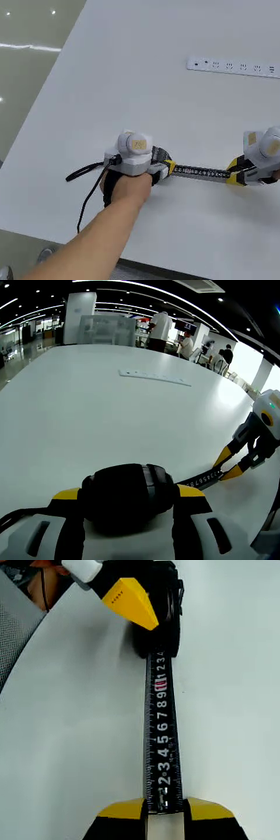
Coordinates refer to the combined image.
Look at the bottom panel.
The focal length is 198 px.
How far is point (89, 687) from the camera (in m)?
0.19
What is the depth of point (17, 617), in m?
0.25
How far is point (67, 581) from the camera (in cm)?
87.3
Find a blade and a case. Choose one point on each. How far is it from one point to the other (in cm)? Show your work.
Blade: at (162, 748), depth ≈ 13.3 cm
Case: at (160, 609), depth ≈ 15.5 cm
Offset across the image ≈ 11.1 cm
Depth offset = 15.5 − 13.3 = 2.2 cm
Total distance = √(offset across the image² + depth offset²) = √(11.1² + 2.2²) = 11.3 cm
